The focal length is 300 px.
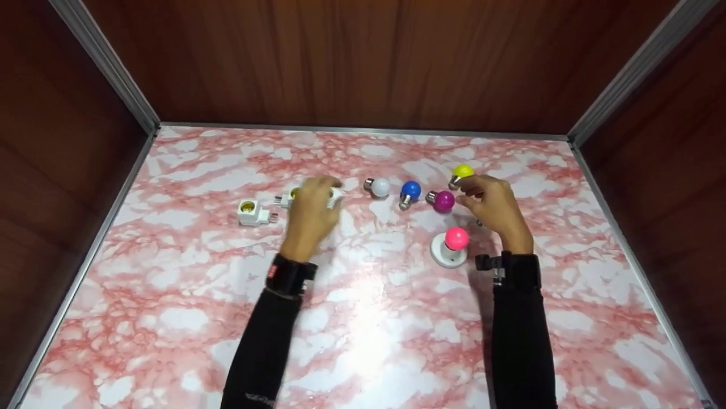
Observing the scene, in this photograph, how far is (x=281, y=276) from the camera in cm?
44.4

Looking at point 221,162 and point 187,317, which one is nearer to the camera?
point 187,317

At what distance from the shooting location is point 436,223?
26.30 inches

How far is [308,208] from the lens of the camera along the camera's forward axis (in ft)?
1.55

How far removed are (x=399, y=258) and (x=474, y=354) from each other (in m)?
0.21

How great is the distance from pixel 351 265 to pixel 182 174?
1.513 ft

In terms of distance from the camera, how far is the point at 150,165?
716mm

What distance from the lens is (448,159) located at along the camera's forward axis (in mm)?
773

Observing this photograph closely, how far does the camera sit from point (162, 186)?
688mm

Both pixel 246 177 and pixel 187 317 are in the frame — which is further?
pixel 246 177

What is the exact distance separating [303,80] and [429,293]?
57.0cm

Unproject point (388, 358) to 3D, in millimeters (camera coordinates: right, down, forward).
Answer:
(54, 261, 516)

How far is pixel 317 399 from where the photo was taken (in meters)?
0.48

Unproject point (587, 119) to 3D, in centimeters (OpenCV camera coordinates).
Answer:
(61.7, -23.4, 79.9)

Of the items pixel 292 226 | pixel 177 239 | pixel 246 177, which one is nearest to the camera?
pixel 292 226

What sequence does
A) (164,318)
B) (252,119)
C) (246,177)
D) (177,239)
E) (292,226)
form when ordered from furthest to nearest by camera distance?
(252,119), (246,177), (177,239), (164,318), (292,226)

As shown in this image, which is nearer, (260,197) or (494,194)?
(494,194)

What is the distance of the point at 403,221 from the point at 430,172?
161 mm

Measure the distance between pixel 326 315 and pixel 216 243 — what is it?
27.0cm

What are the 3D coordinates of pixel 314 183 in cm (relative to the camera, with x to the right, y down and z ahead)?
(-7.1, -3.8, 49.5)

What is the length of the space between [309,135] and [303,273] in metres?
0.45

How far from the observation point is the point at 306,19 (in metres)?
0.62

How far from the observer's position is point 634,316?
0.57 m
